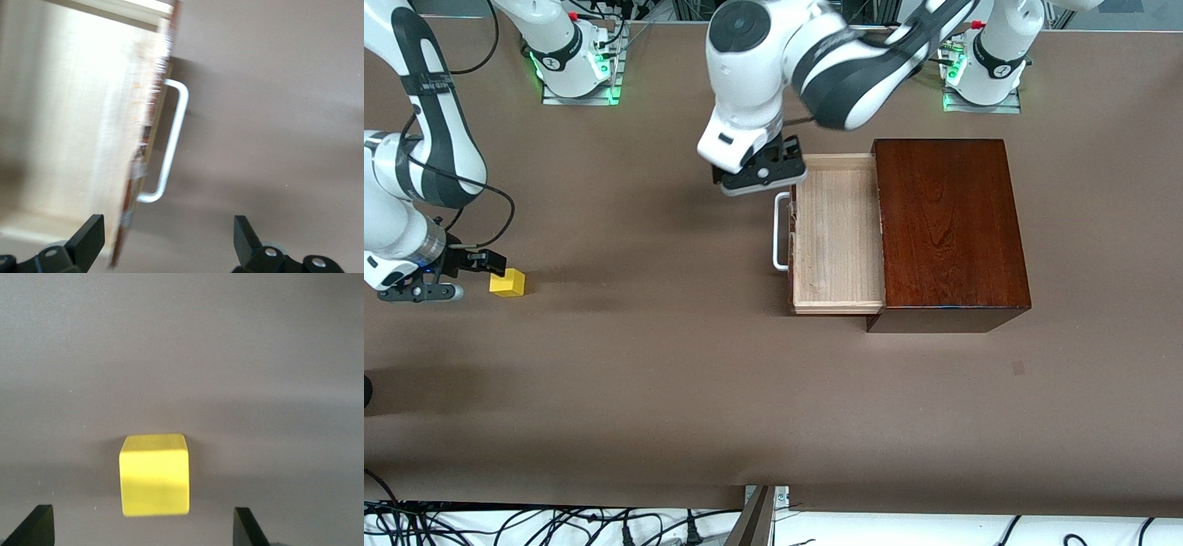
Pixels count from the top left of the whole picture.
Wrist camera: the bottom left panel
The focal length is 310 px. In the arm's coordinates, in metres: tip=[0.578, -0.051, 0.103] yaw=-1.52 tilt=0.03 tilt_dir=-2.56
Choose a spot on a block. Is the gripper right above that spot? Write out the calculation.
Block: at (154, 484)
Going straight down, the gripper lands at: (149, 476)
Gap right in the picture ≈ 0.004 m
Gap up in the picture ≈ -0.006 m
Picture right, in the arm's axes = (cos(yaw), sin(yaw)) = (cos(-1.52), sin(-1.52)) = (0.051, -0.999)
Picture up, in the arm's axes = (-sin(yaw), cos(yaw)) = (0.999, 0.051)
Move = gap right · picture right + gap up · picture up = 0.004 · (0.051, -0.999) + (-0.006) · (0.999, 0.051) = (-0.006, -0.004) m
New position = tip + move = (0.578, -0.051) + (-0.006, -0.004) = (0.572, -0.055) m
Length of the move = √((-0.006)² + (-0.004)²) = 0.007 m
Lined up (within 0.02 m)? 0.007 < 0.02, so yes
